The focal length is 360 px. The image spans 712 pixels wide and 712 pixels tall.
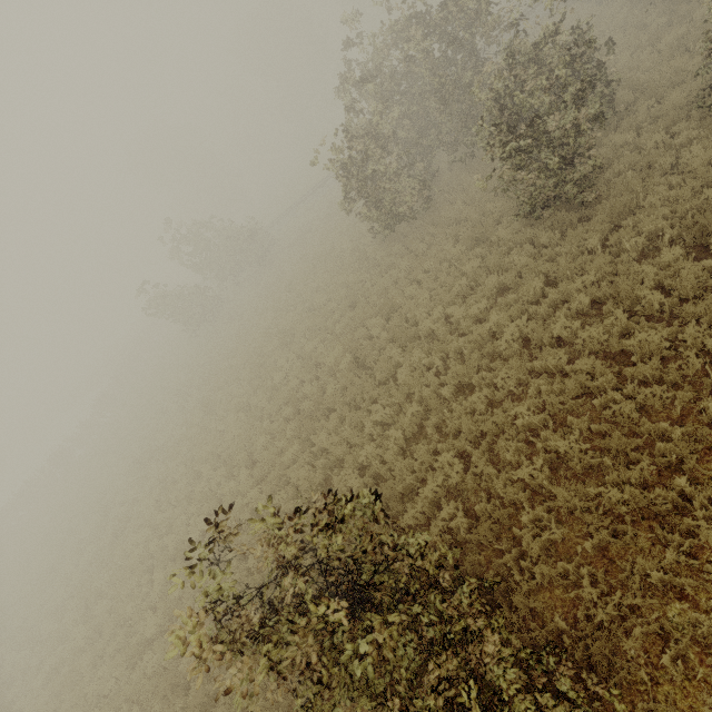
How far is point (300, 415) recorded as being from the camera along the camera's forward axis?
40.5 ft

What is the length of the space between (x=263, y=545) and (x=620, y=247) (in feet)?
33.2

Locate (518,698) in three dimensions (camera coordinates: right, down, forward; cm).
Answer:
(167, 351, 365)

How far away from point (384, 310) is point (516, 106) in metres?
7.29

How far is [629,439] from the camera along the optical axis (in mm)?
6066

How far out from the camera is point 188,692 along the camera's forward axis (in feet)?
28.5

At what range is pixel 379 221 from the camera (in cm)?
1430

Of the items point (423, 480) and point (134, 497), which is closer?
point (423, 480)

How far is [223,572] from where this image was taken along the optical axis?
3.42m

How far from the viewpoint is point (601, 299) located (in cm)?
830

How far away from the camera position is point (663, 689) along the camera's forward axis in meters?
4.46

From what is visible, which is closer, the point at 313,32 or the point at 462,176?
the point at 462,176

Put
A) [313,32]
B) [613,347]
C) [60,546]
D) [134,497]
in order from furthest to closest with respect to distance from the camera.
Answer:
1. [313,32]
2. [60,546]
3. [134,497]
4. [613,347]

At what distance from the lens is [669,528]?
17.4 ft

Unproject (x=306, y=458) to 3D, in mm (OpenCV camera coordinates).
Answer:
(-1541, 3202, 11078)

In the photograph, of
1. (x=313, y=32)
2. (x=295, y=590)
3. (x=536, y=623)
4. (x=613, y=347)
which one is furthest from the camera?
(x=313, y=32)

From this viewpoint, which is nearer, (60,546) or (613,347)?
(613,347)

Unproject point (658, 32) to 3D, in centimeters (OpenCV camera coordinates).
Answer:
(1116, -1194, 1316)

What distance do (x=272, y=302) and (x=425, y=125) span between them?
40.9 feet

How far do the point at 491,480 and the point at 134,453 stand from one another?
71.5ft

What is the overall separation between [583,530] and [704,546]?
1448 millimetres
